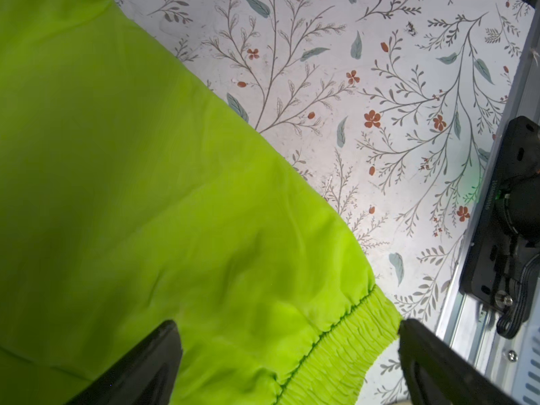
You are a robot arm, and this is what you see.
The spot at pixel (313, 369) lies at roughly 17.9 cm from the camera.
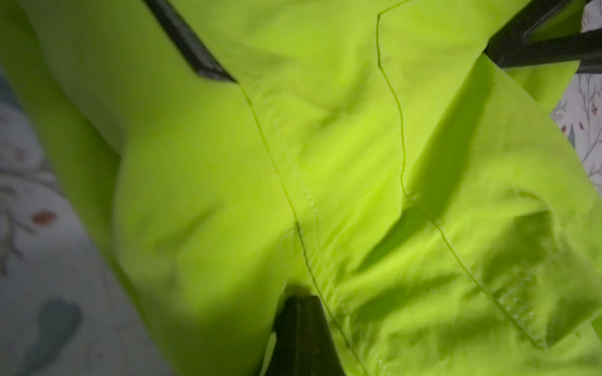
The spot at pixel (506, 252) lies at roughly 11.2 cm from the camera.
